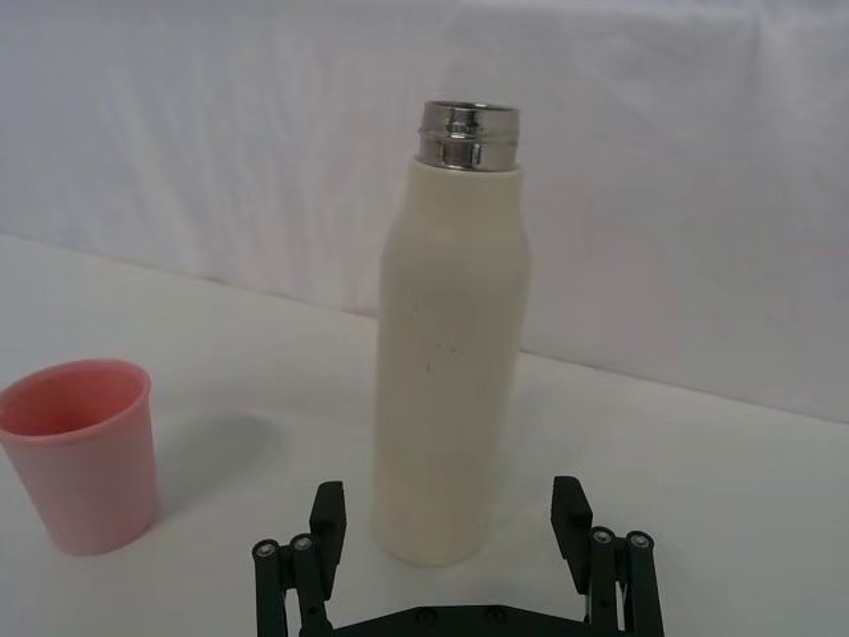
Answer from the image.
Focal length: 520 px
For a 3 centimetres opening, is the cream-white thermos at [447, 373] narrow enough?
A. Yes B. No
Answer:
B
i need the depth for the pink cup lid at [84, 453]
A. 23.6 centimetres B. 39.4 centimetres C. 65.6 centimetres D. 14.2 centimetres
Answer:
A
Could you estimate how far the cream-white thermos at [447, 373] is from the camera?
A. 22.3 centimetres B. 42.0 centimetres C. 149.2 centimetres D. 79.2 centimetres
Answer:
A
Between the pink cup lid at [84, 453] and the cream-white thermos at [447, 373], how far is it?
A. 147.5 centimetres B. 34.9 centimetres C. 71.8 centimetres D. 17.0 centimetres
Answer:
D
